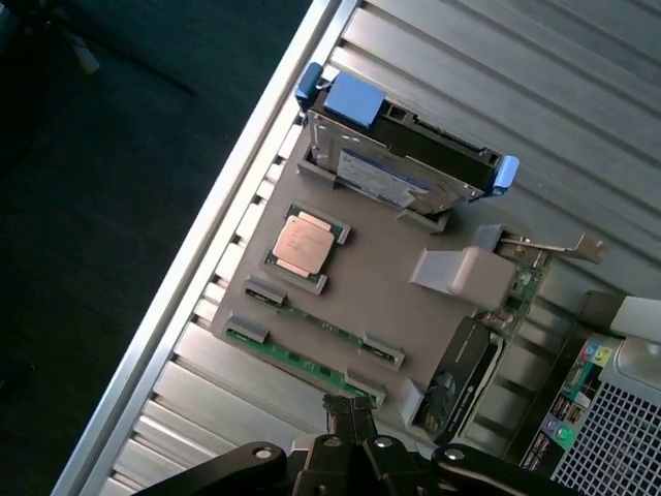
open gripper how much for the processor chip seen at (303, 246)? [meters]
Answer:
I'd put it at 0.043 m.
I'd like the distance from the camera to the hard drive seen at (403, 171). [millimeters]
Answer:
It's 230 mm away.
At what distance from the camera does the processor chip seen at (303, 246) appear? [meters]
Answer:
0.340 m.
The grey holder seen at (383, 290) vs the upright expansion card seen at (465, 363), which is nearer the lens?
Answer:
The upright expansion card is the nearer one.
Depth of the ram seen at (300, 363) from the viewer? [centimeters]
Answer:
About 33.6 cm from the camera.
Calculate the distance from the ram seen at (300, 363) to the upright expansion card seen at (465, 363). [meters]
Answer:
Straight line: 0.130 m.
